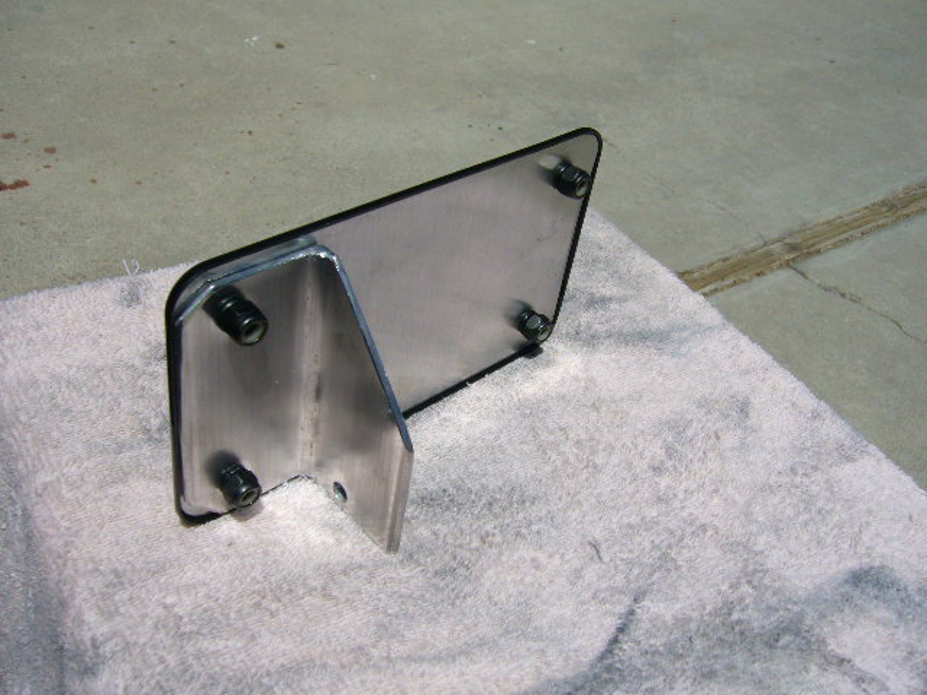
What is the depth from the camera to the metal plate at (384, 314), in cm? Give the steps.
Edge pixels: (180, 515), (599, 135)
Real size across the line of sight ≈ 19.3 cm
Size in the image = sqrt((599 - 180)^2 + (515 - 135)^2) = 566 px
Focal length ≈ 940 px
Distance from the camera = focal length * real size / size in the image = 940 * 19.3 / 566 = 32.1 cm
